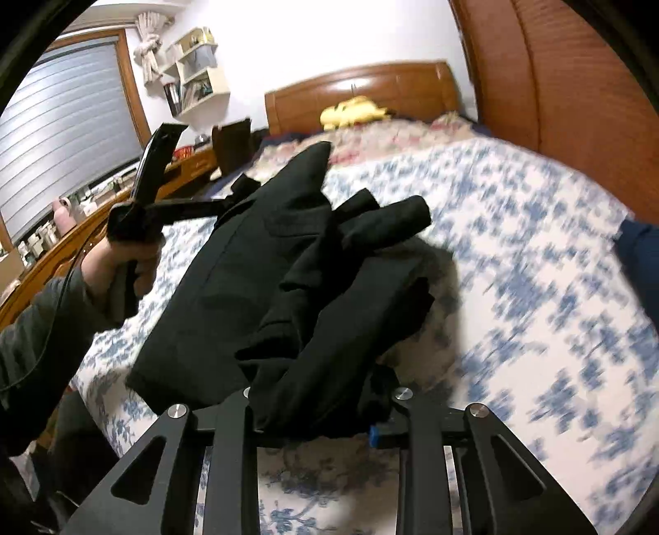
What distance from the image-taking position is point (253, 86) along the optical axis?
1.512 meters

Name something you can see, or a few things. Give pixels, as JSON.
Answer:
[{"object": "blue-floral white bedspread", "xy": [535, 288]}]

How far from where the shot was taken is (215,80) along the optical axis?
4.823 ft

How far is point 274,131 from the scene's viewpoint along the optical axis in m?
1.661

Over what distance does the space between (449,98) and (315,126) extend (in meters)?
1.010

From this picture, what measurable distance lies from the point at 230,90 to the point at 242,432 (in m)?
2.316

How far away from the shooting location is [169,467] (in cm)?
4.5

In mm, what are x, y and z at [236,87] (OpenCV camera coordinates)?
(-741, -1574, 1520)

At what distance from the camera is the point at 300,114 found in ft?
5.157

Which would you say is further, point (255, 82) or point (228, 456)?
point (255, 82)

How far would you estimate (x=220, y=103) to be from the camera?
160.8 centimetres

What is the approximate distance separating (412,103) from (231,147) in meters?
1.253

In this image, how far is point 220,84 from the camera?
4.921 feet

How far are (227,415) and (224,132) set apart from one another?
1.652 meters

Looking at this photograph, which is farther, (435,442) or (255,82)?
(255,82)

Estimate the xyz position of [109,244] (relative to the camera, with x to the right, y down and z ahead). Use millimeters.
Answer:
(-194, -33, 163)

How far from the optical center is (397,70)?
1284mm
